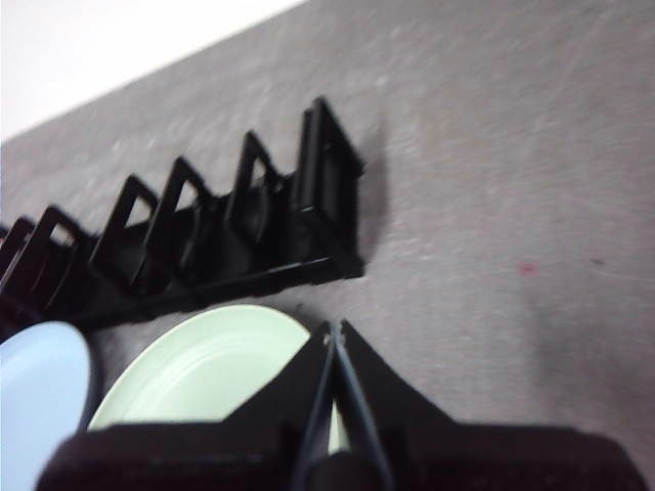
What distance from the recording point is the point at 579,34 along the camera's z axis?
14.73 inches

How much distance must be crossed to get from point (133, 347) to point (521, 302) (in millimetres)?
315

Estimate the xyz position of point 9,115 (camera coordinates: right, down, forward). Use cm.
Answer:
(-62.4, -24.8, 88.4)

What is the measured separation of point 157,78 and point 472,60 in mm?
537

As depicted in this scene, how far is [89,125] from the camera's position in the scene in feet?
2.492

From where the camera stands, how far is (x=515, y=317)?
264 millimetres

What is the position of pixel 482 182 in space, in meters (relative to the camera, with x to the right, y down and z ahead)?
(0.105, -0.044, 0.331)

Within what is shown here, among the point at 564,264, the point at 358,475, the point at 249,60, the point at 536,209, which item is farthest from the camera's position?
the point at 249,60

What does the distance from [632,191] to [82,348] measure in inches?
16.78

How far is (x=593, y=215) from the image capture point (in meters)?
0.279

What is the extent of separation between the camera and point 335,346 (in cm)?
11.1

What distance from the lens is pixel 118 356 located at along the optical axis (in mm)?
402

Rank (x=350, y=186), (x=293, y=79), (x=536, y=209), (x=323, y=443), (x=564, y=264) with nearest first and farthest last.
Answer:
(x=323, y=443) → (x=564, y=264) → (x=536, y=209) → (x=350, y=186) → (x=293, y=79)

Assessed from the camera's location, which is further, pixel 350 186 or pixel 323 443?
pixel 350 186

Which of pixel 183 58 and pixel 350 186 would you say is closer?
pixel 350 186

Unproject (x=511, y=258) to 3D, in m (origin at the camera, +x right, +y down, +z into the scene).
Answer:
(0.109, 0.009, 0.287)

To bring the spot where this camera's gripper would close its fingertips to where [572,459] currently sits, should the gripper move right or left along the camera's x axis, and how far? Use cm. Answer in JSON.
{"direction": "right", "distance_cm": 2.6}

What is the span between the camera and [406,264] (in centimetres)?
32.0

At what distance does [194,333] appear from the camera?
0.346m

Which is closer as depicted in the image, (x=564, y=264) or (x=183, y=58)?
(x=564, y=264)

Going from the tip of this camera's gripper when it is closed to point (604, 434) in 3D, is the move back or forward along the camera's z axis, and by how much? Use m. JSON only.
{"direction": "forward", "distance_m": 0.091}

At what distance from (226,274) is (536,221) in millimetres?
231

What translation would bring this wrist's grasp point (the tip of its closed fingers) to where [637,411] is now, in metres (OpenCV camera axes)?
(0.138, 0.048, 0.091)

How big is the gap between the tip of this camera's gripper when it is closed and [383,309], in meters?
0.188

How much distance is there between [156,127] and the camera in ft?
2.092

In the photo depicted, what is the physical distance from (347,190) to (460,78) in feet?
0.503

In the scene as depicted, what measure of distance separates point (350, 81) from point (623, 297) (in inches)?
13.52
